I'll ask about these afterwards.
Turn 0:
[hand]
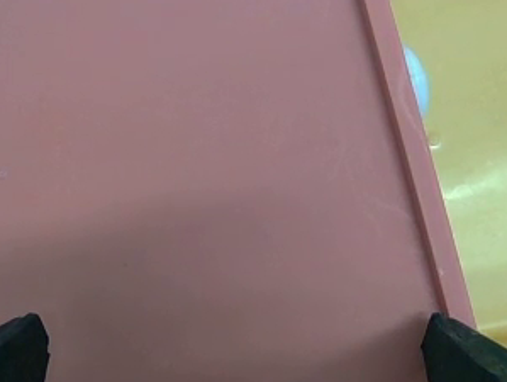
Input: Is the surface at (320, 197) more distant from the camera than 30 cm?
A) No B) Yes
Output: A)
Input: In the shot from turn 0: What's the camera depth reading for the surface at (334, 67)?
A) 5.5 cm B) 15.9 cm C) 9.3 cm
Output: B)
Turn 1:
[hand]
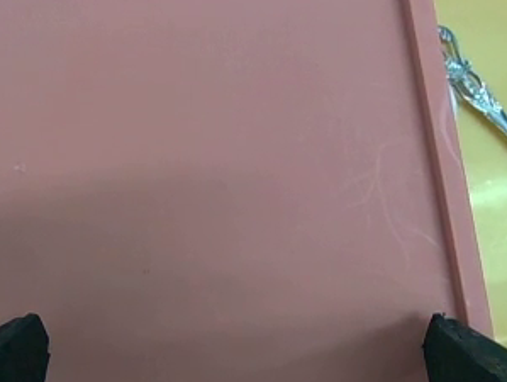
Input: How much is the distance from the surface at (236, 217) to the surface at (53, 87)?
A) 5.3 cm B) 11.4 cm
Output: A)
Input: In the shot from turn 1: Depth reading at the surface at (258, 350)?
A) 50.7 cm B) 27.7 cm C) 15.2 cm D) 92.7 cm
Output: C)
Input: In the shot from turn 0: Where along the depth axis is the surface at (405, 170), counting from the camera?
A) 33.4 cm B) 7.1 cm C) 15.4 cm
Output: C)
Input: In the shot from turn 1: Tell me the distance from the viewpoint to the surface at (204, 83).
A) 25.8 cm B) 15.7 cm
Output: B)
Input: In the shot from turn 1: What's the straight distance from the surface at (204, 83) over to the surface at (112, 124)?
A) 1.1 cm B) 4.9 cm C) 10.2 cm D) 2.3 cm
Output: D)
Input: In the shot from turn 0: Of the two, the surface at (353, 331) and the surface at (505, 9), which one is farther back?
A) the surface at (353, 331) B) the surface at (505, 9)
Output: B)
